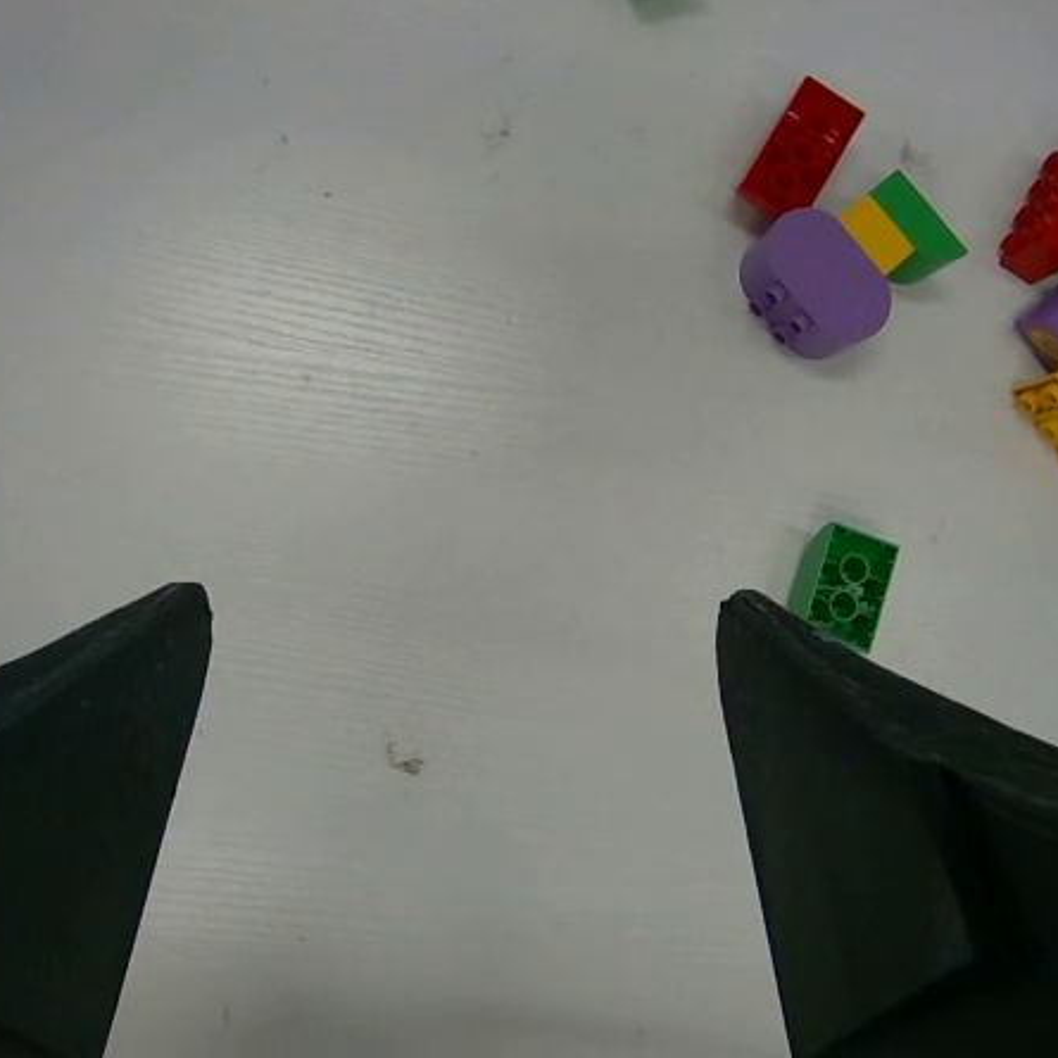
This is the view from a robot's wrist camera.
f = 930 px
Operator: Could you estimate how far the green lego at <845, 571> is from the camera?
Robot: 388 millimeters
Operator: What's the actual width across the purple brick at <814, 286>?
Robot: 49 millimeters
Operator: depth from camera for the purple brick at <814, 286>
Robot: 382 millimeters
